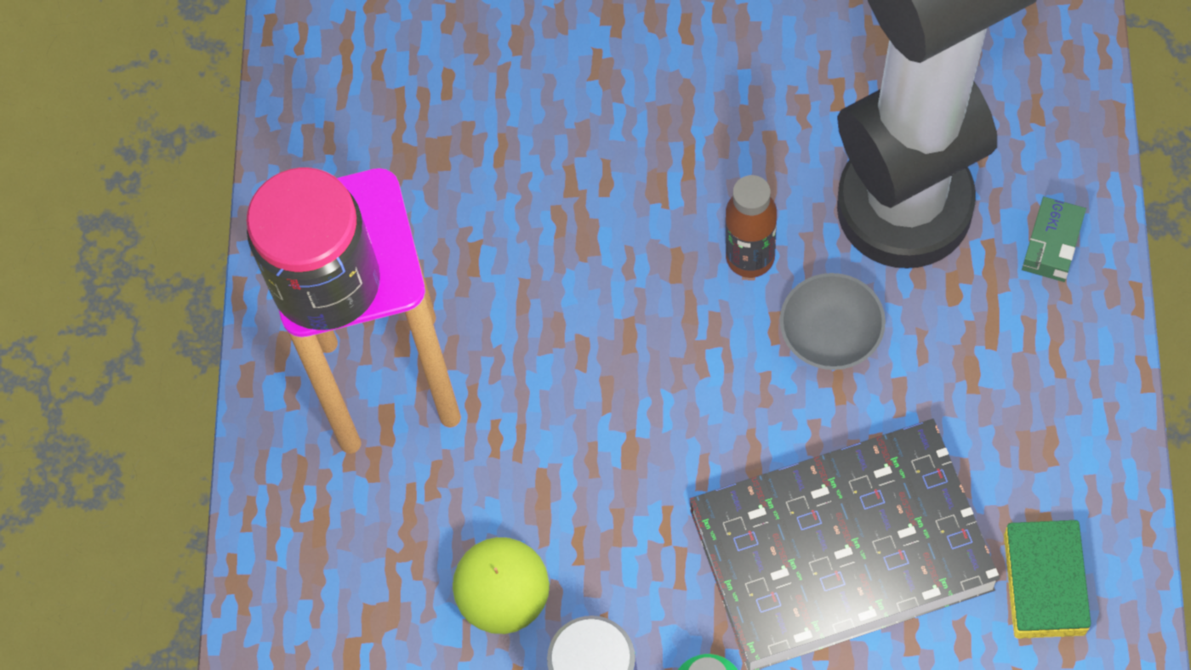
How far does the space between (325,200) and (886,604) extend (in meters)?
0.56

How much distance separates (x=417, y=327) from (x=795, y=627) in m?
0.38

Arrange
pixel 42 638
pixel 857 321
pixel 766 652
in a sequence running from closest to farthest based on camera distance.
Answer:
pixel 766 652
pixel 857 321
pixel 42 638

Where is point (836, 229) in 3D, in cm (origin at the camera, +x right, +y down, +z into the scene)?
(20.7, -9.1, 197.8)

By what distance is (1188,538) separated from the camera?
8.598 feet

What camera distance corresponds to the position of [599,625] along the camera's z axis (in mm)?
1728

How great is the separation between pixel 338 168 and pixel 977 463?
0.61 meters

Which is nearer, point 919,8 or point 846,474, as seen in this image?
point 919,8

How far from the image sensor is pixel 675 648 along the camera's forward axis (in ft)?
6.05

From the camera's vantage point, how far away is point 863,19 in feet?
6.75

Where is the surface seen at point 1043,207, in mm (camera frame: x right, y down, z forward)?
(379, -108, 1948)

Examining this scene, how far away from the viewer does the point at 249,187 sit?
6.641 feet

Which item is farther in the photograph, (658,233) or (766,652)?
(658,233)

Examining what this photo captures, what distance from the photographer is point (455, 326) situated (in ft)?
6.44

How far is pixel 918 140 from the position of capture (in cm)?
179.1

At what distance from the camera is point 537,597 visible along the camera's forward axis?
1.81 metres

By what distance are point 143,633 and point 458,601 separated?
930mm
